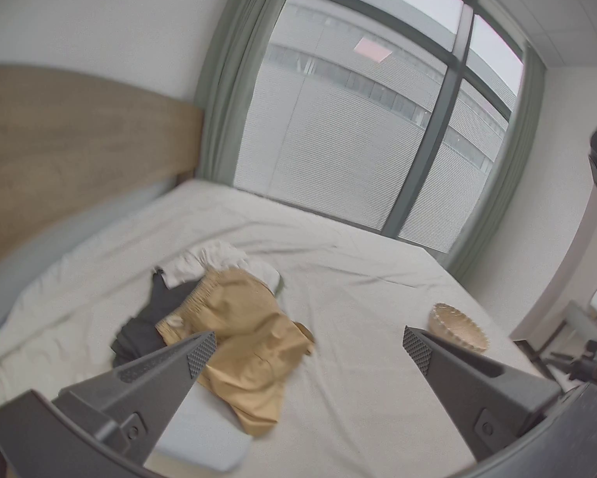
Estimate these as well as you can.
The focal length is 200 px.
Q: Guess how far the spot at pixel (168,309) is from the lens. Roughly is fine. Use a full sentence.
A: Looking through the camera, the spot at pixel (168,309) is about 360 millimeters away.
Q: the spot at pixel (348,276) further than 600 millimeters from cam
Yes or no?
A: yes
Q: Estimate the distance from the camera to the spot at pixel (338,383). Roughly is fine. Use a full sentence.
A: Seen from the camera, the spot at pixel (338,383) lies at a depth of 392 millimeters.
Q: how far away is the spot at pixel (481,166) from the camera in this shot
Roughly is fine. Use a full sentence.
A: The range from the camera to the spot at pixel (481,166) is 1351 millimeters.
